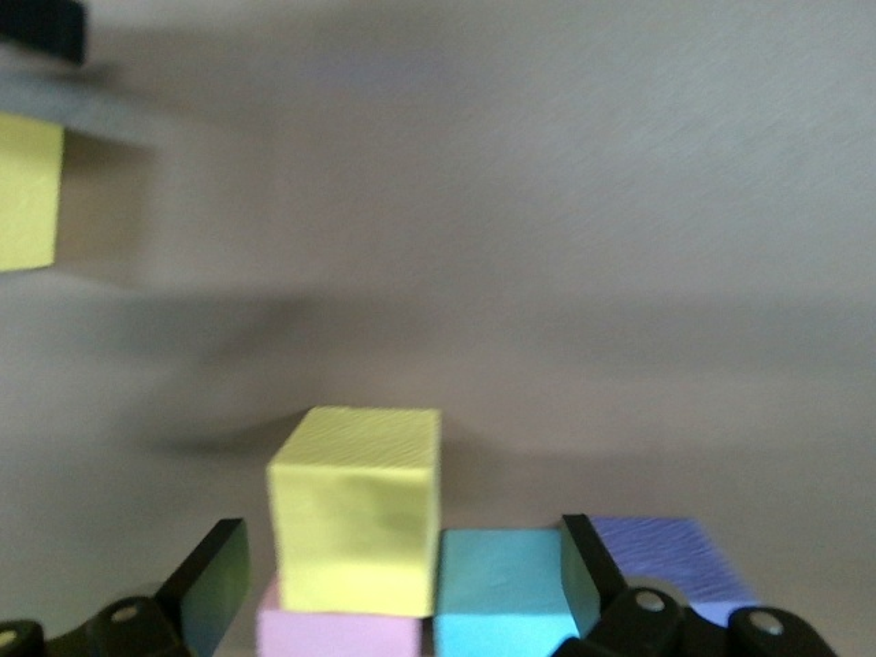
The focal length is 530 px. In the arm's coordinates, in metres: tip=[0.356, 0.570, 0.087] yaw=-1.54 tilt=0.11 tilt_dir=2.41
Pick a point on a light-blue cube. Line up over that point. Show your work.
Light-blue cube: at (500, 596)
Spot straight below the gripper: (418, 475)
Gap right in the picture ≈ 0.031 m
Gap up in the picture ≈ -0.059 m
Picture right, in the arm's axes = (cos(yaw), sin(yaw)) = (cos(-1.54), sin(-1.54)) = (0.031, -1.000)
Picture up, in the arm's axes = (-sin(yaw), cos(yaw)) = (1.000, 0.031)
Move = gap right × picture right + gap up × picture up = 0.031 × (0.031, -1.000) + (-0.059) × (1.000, 0.031) = (-0.058, -0.033) m
Goal = tip + move = (0.356, 0.570) + (-0.058, -0.033) = (0.298, 0.537) m
Distance to move = √((-0.058)² + (-0.033)²) = 0.067 m
Lined up to begin with (within 0.02 m)? 0.067 ≥ 0.02, so no
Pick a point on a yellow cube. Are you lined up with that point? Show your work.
Yellow cube: at (359, 526)
Spot straight below the gripper: (418, 475)
Gap right in the picture ≈ -0.023 m
Gap up in the picture ≈ -0.021 m
Picture right, in the arm's axes = (cos(yaw), sin(yaw)) = (cos(-1.54), sin(-1.54)) = (0.031, -1.000)
Picture up, in the arm's axes = (-sin(yaw), cos(yaw)) = (1.000, 0.031)
Move = gap right × picture right + gap up × picture up = -0.023 × (0.031, -1.000) + (-0.021) × (1.000, 0.031) = (-0.022, 0.022) m
Goal = tip + move = (0.356, 0.570) + (-0.022, 0.022) = (0.334, 0.592) m
Distance to move = √((-0.022)² + 0.022²) = 0.031 m
Lined up (within 0.02 m)? 0.031 ≥ 0.02, so no
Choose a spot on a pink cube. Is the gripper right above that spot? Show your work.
Pink cube: at (336, 637)
Spot straight below the gripper: (418, 475)
Gap right in the picture ≈ -0.035 m
Gap up in the picture ≈ -0.072 m
Picture right, in the arm's axes = (cos(yaw), sin(yaw)) = (cos(-1.54), sin(-1.54)) = (0.031, -1.000)
Picture up, in the arm's axes = (-sin(yaw), cos(yaw)) = (1.000, 0.031)
Move = gap right × picture right + gap up × picture up = -0.035 × (0.031, -1.000) + (-0.072) × (1.000, 0.031) = (-0.073, 0.033) m
Goal = tip + move = (0.356, 0.570) + (-0.073, 0.033) = (0.283, 0.603) m
Distance to move = √((-0.073)² + 0.033²) = 0.080 m
Lined up (within 0.02 m)? 0.080 ≥ 0.02, so no
